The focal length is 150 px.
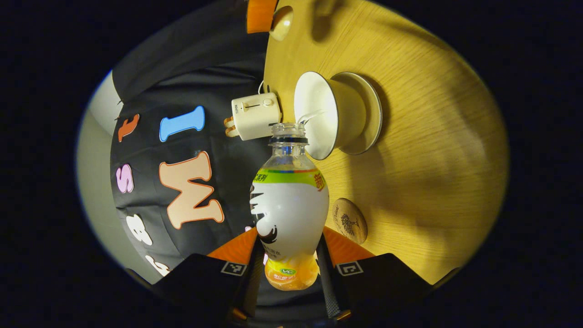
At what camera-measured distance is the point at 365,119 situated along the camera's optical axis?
0.131m

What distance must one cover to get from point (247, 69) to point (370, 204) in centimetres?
107.1

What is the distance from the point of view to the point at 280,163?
0.098 m

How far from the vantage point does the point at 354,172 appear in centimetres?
20.7

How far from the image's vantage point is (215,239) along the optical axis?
572 mm

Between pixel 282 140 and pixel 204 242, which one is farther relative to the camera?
pixel 204 242

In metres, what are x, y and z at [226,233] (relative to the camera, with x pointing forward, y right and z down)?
(0.596, -0.326, 0.378)

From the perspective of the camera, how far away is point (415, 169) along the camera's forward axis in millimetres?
103

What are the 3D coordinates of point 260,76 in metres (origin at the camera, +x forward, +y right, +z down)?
(0.772, -0.206, -0.667)

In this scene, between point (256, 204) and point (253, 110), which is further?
point (253, 110)

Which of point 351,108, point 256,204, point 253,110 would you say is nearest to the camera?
point 256,204

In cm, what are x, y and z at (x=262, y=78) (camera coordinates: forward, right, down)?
(77.1, -19.2, -64.6)

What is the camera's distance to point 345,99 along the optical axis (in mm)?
112

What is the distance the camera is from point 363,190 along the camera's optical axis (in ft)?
0.632

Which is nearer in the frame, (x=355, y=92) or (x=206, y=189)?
(x=355, y=92)

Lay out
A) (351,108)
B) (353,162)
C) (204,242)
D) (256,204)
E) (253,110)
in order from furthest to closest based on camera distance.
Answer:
(204,242) > (253,110) > (353,162) > (351,108) > (256,204)

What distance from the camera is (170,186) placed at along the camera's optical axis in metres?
0.543

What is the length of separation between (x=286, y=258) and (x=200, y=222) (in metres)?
0.696

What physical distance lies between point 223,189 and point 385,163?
26.44 inches

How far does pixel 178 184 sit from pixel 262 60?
3.434 feet

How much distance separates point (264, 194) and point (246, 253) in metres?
0.051

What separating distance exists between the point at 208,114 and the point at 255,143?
1.115 ft

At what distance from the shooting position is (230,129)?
1.827 feet
